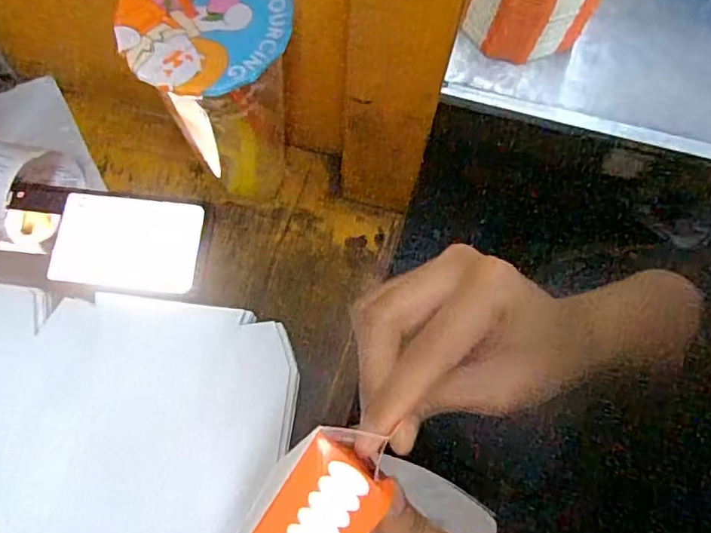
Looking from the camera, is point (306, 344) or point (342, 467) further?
point (306, 344)

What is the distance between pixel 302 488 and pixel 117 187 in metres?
0.338

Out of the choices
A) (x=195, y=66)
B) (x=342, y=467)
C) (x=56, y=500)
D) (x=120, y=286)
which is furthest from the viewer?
(x=120, y=286)

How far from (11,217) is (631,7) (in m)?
0.556

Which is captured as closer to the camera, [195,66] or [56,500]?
[195,66]

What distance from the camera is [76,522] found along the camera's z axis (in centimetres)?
36.5

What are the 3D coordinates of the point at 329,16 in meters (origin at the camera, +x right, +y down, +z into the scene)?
(-0.020, -0.181, 0.432)

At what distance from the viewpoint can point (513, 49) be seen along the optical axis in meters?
0.515

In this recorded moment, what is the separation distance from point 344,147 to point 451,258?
237 mm

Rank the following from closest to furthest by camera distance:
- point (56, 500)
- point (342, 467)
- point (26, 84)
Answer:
point (342, 467)
point (56, 500)
point (26, 84)

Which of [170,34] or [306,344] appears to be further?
[306,344]

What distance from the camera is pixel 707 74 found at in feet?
1.738

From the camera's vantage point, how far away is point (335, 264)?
444 millimetres

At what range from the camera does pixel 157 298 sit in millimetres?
415

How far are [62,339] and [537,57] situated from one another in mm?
452

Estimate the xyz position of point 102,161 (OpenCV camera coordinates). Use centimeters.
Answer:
(-20.4, -8.5, 46.3)

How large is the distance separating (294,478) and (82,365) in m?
0.259

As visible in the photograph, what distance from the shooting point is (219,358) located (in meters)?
0.406

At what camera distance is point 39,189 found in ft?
1.453

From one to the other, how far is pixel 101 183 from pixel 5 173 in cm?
7.3

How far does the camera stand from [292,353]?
41.1cm

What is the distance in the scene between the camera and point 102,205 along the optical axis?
1.438 ft

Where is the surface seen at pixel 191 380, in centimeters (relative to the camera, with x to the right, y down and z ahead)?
(-11.5, 7.9, 40.3)
